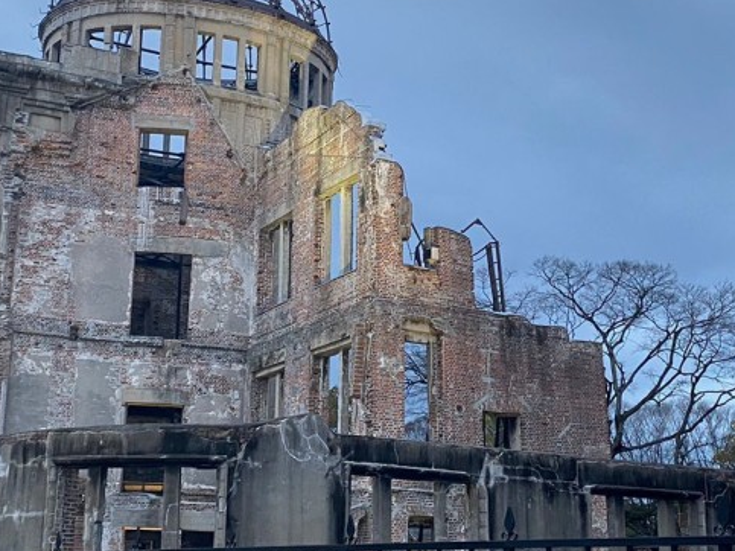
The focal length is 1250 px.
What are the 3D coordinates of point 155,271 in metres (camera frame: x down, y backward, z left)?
(-0.12, -37.19, 6.35)

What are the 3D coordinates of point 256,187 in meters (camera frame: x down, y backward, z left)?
(-2.38, -33.68, 3.02)

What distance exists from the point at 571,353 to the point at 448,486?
5.46 meters

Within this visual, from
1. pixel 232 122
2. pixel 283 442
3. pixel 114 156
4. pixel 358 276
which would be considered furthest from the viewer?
pixel 232 122

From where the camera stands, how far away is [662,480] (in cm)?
2106

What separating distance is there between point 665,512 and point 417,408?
629 inches

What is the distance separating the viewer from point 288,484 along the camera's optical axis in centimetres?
1912

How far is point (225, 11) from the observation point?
3982cm

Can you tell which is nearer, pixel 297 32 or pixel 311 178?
pixel 311 178

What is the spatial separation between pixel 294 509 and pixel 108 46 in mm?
24099

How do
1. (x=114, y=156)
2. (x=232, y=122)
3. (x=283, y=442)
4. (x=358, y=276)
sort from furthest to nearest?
(x=232, y=122) → (x=114, y=156) → (x=358, y=276) → (x=283, y=442)

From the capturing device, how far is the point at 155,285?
37598 mm

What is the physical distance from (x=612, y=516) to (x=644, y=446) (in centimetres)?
2122

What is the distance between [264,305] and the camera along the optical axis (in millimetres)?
32437

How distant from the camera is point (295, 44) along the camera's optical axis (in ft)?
135

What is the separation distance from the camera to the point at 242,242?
3316 cm

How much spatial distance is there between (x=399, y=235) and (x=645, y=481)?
28.3 feet

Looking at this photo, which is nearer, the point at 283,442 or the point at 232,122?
the point at 283,442

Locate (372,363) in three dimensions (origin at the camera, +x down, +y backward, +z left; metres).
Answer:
(1.85, -26.45, -0.09)

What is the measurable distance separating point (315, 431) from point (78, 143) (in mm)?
16082

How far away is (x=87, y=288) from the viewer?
31.6 metres

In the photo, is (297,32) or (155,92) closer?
(155,92)

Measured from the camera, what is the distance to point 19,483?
821 inches
